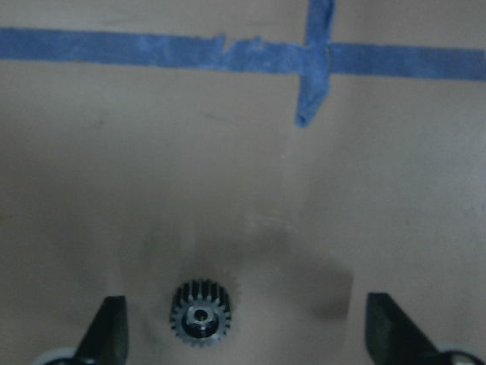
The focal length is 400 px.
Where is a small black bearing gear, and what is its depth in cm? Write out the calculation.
Position in the image: (199, 311)
Endpoints: (200, 280), (200, 345)
Size in the image = 345 - 280 = 65 px
Physical size: about 2.4 cm
Depth = focal length * physical size / size in the image = 400 * 2.4 / 65 = 14.8 cm
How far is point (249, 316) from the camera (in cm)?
15.1
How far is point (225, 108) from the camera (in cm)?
13.1
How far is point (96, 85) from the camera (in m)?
0.129
